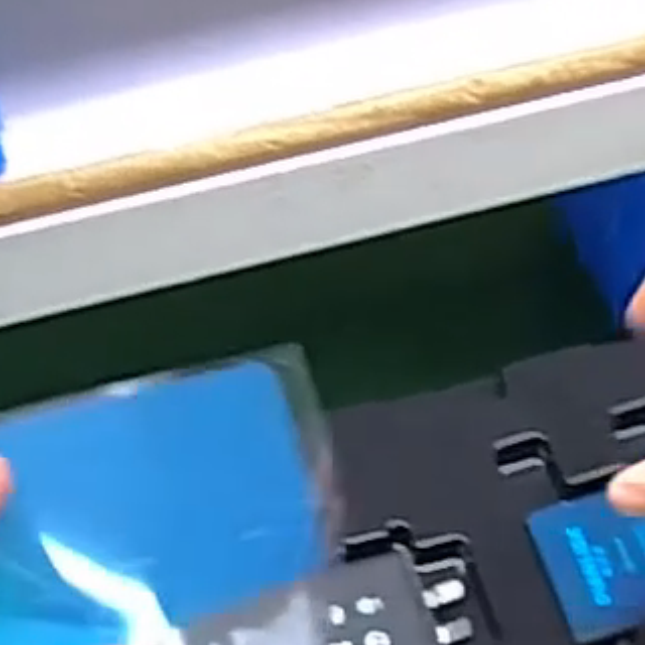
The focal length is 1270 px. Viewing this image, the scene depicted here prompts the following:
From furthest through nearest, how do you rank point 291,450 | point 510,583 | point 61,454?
point 510,583 > point 291,450 > point 61,454

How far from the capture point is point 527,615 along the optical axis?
1.201 feet

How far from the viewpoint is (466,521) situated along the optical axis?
38.5cm

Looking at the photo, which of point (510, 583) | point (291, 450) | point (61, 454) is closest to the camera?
point (61, 454)

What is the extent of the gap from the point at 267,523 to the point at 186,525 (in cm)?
1.7

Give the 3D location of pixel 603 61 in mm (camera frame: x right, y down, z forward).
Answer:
(91, -84, 406)

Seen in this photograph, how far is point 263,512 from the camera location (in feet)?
0.807

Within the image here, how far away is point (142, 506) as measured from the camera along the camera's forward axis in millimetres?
234

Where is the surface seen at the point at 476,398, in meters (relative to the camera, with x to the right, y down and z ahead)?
(0.050, 0.024, 0.414)

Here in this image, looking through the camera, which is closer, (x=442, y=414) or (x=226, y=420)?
(x=226, y=420)

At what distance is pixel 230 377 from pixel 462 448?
0.551 feet

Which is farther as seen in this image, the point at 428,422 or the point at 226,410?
the point at 428,422

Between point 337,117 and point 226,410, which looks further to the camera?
point 337,117

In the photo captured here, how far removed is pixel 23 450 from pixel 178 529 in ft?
0.107

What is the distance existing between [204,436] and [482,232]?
460mm

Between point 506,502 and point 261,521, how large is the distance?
0.159 m

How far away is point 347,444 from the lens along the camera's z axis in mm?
400

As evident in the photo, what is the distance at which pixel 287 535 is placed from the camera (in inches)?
9.74

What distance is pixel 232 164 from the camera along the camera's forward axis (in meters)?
0.396

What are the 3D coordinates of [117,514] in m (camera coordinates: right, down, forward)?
(-0.037, 0.034, 0.232)

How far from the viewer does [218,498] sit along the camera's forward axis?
242 millimetres

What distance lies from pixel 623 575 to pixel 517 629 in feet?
0.115

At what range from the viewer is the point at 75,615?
0.741 feet
